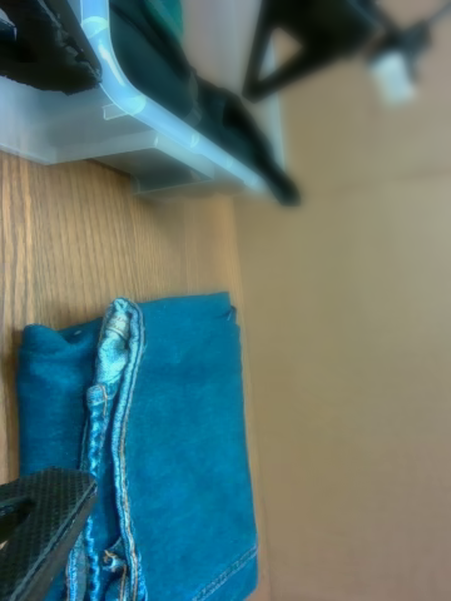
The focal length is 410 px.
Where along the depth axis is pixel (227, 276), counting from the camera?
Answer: Around 60.0 cm
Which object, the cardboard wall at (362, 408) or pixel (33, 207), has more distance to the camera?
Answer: The cardboard wall at (362, 408)
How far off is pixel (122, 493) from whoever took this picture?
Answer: Around 28.5 cm
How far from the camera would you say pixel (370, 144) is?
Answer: Around 54.8 cm
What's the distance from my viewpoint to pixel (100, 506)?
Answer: Around 27.8 cm
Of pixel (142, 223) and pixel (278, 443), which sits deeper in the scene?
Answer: Pixel (278, 443)
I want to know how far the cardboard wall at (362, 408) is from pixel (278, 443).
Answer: Around 14.4 cm
